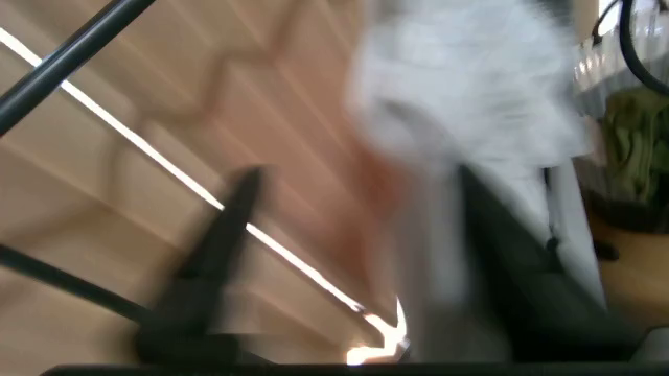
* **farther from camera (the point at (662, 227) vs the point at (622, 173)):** The point at (662, 227).
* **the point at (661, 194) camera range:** 72.6 cm.
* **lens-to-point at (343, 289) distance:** 96.0 cm.
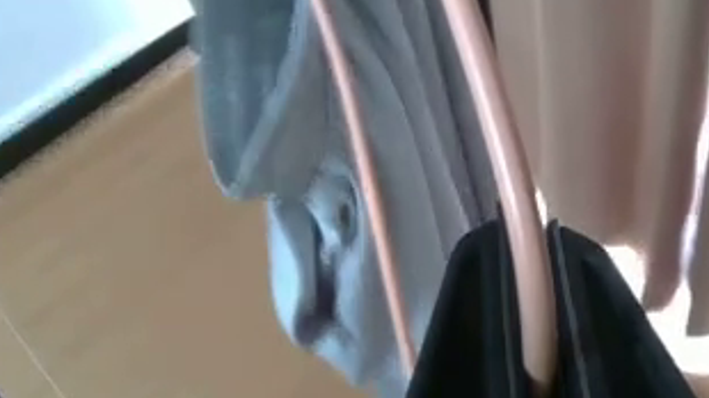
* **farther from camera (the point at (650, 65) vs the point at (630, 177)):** The point at (630, 177).
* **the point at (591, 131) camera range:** 95.5 cm.
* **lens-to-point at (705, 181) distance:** 86.3 cm.
